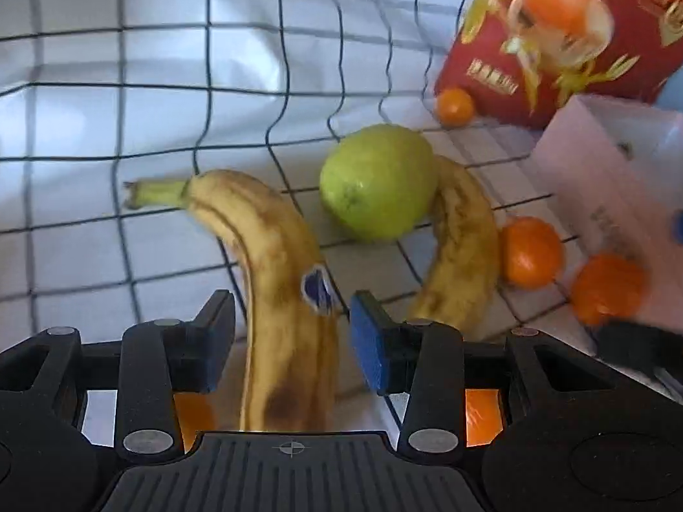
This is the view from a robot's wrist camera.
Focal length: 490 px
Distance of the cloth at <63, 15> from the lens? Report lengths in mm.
223 mm
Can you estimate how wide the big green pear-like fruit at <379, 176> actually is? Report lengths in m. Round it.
0.06 m
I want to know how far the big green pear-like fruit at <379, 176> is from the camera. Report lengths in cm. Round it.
22 cm
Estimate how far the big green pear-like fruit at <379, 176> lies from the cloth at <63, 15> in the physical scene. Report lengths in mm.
181 mm
